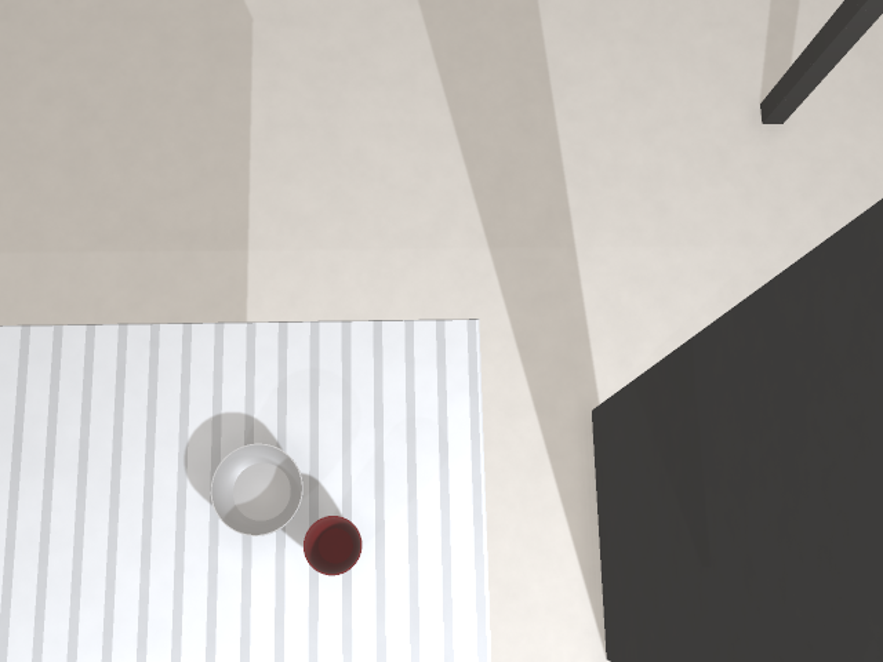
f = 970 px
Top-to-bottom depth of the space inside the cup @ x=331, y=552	2.3 in
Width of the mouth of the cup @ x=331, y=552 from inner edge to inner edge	2.5 in
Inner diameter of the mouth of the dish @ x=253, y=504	4.1 in
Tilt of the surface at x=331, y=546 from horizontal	0 degrees
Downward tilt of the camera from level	77 degrees
